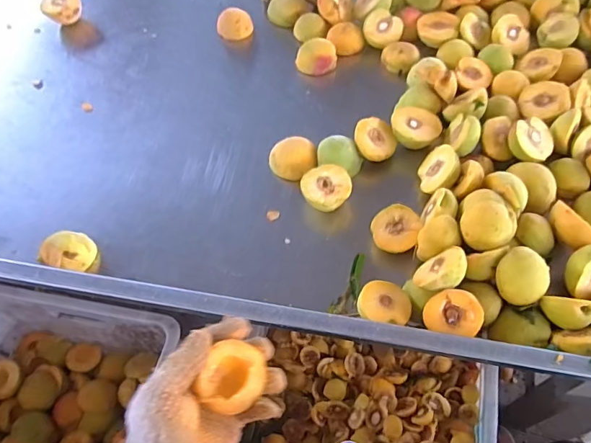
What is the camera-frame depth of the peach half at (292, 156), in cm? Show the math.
Opposite edges: (268, 158), (316, 158)
Physical span parallel to the image plane ≈ 6.8 cm
Span in the image = 316 − 268 = 48 px
Focal length ≈ 450 px
Depth = focal length × physical span ÷ span in the image = 450 × 6.8 ÷ 48 = 63.8 cm
